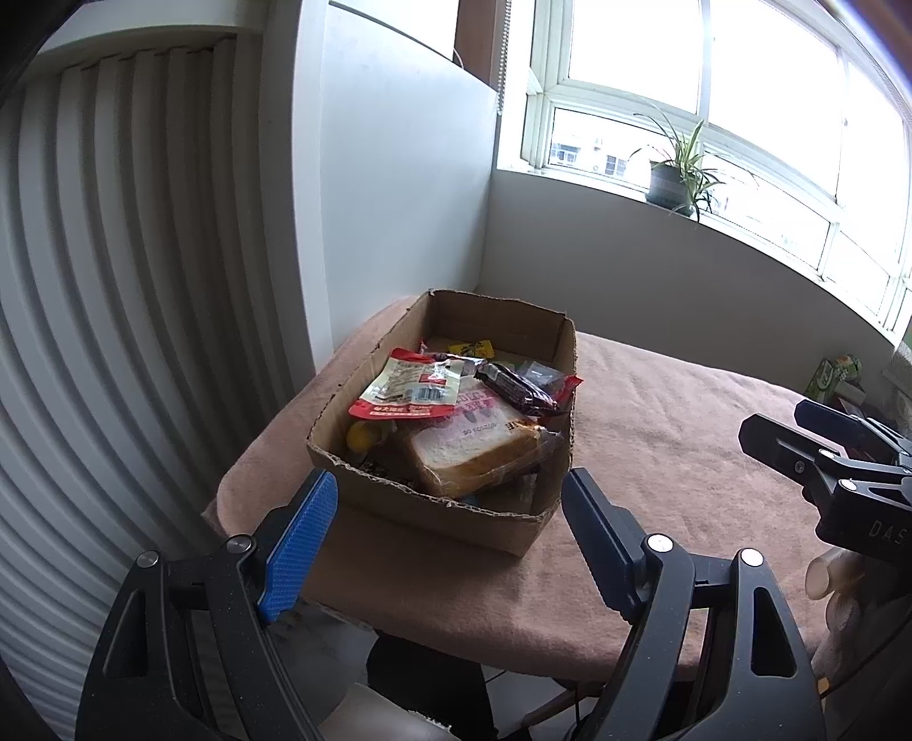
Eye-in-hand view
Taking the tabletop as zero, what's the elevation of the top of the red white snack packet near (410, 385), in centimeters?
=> 5.3
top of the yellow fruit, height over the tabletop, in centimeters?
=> 3.0
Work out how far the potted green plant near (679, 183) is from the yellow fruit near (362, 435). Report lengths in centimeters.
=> 90.6
